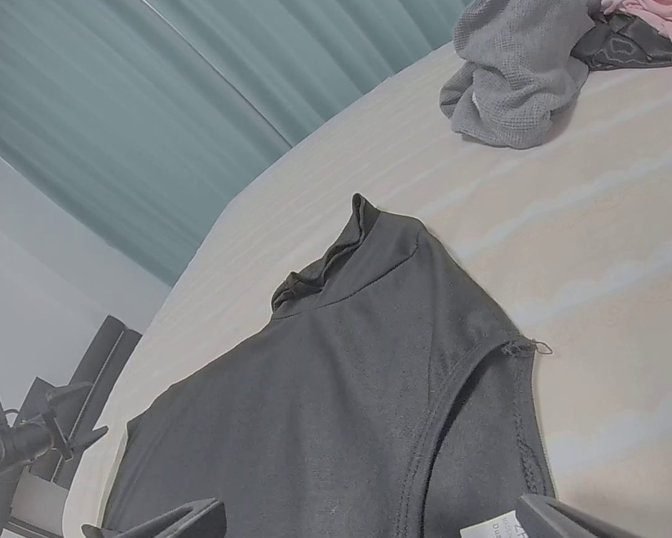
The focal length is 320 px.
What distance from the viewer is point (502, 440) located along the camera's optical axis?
0.119 m

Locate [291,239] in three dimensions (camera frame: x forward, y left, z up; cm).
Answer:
(50.4, 6.8, 4.7)

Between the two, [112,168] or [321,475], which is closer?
[321,475]

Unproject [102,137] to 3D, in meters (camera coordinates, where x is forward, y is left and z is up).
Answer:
(1.735, 1.407, 0.859)

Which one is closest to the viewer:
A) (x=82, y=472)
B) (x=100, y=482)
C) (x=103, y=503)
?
(x=103, y=503)

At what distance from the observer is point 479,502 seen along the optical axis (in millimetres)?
105

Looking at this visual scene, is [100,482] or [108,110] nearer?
[100,482]

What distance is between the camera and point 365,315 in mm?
244

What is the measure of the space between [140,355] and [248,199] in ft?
2.082

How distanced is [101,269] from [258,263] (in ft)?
7.769

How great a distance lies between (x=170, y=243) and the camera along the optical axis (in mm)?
2279

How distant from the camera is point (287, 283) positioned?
326mm

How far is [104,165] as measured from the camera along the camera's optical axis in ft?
6.135

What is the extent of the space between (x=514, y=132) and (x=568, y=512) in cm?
28.7

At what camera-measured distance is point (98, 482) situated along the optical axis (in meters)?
0.478

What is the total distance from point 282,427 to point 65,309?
253.9 centimetres

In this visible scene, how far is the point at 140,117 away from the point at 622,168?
210.2 cm

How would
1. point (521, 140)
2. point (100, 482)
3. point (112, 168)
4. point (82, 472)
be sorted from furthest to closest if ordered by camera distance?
point (112, 168), point (82, 472), point (100, 482), point (521, 140)

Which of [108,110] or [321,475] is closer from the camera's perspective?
[321,475]

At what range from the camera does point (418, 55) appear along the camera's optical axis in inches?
49.56

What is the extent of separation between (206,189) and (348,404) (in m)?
1.971

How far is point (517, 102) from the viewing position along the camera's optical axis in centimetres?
24.5

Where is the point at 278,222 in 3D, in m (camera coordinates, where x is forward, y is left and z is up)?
(0.624, 0.108, 0.089)
